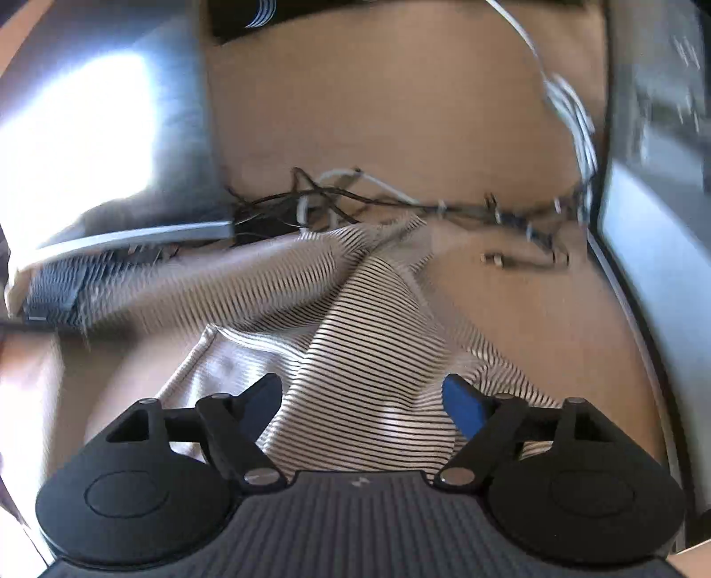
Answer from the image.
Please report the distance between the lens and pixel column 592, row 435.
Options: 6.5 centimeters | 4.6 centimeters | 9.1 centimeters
6.5 centimeters
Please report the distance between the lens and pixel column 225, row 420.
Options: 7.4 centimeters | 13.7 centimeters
7.4 centimeters
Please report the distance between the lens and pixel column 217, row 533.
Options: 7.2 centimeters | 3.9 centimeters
3.9 centimeters
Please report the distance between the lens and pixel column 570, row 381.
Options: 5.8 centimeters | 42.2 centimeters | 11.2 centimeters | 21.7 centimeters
21.7 centimeters
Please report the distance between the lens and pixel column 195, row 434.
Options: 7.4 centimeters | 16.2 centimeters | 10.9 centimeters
7.4 centimeters
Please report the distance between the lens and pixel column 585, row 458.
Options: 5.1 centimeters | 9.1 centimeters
5.1 centimeters
